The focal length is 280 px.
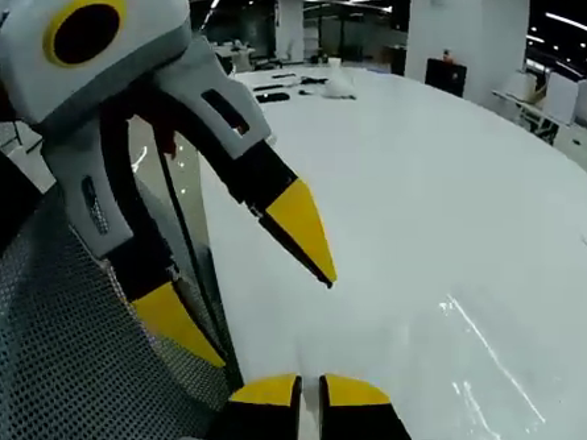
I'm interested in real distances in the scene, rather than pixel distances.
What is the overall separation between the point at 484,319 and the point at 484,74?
2.546m

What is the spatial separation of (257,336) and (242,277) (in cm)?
6.7

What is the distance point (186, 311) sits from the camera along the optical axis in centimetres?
10.8

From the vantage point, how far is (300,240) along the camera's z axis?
0.392 ft

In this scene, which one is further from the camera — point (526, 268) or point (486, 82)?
point (486, 82)

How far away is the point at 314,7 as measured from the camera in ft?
14.653

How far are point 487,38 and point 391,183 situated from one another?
2445mm

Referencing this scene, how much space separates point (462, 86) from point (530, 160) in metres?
1.883

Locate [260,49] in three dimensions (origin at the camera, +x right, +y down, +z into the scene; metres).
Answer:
(-0.720, -3.569, 4.999)

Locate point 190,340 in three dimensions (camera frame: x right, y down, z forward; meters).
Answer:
(-0.047, 0.053, 0.110)

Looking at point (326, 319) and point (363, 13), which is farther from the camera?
point (363, 13)

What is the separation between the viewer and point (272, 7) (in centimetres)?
451.5

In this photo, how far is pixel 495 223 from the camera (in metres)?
0.327

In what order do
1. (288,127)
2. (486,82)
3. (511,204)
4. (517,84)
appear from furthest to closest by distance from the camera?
(486,82)
(517,84)
(288,127)
(511,204)

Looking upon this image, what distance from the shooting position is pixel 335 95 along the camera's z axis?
0.822 metres

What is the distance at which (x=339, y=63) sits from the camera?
1.314 meters

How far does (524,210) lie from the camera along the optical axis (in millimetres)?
357

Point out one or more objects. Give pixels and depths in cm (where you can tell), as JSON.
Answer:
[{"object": "bag", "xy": [503, 389], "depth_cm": 15.2}, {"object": "table", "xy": [410, 166], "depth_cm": 44.9}, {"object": "chair", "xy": [41, 378]}]
